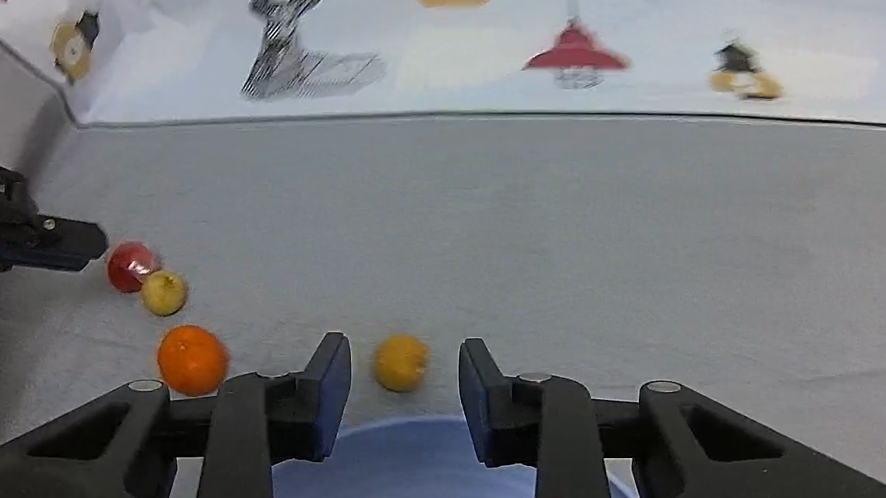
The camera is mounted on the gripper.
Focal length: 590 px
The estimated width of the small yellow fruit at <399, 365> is 2.5 cm.
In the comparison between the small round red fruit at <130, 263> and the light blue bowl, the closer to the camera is the light blue bowl.
